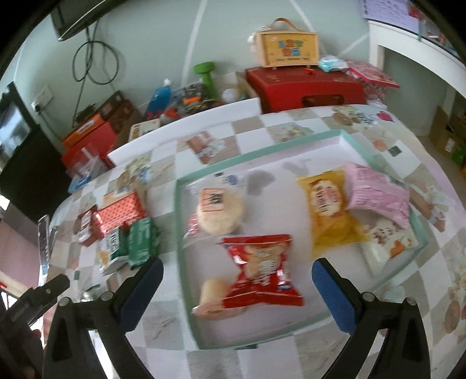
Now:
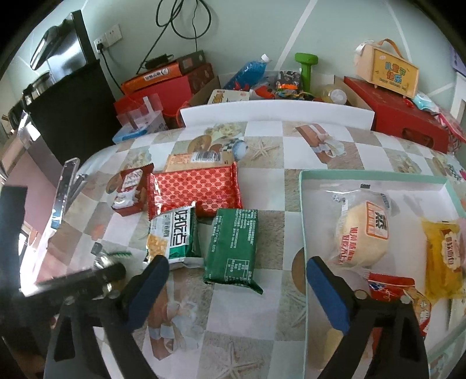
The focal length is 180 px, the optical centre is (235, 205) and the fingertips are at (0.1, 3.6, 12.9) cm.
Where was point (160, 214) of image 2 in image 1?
[105, 237]
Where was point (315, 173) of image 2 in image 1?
[187, 177]
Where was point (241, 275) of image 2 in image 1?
[145, 258]
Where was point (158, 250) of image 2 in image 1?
[105, 258]
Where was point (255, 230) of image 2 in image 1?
[150, 229]
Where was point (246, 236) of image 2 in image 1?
[145, 235]
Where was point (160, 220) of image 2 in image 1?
[104, 241]
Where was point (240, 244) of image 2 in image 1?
[143, 240]
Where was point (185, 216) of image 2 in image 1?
[116, 233]
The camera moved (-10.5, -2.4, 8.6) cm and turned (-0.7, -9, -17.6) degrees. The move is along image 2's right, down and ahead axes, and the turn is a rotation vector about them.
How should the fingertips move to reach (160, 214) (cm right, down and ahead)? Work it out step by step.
Same point in image 1: (105, 237)
Lens distortion: too large to triangulate
Depth by eye ≈ 18.7 cm
Right of the camera ≈ -8.3 cm
Down from the camera ≈ 1.0 cm
From the fingertips = (right, down, depth) - fingertips = (-8.3, 1.0, 18.7) - (0.1, 3.6, 12.9) = (-8.4, -2.6, 5.8) cm
Between the fingers? no
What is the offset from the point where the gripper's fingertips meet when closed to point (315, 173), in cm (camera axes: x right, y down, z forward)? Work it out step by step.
Same point in image 1: (187, 177)
Lens distortion: too large to triangulate
Depth by eye ≈ 18.5 cm
Right of the camera ≈ 9.0 cm
Down from the camera ≈ -3.7 cm
From the fingertips = (right, down, depth) - fingertips = (9.0, -3.7, 18.5) - (0.1, 3.6, 12.9) = (8.9, -7.3, 5.6) cm
Between the fingers? no
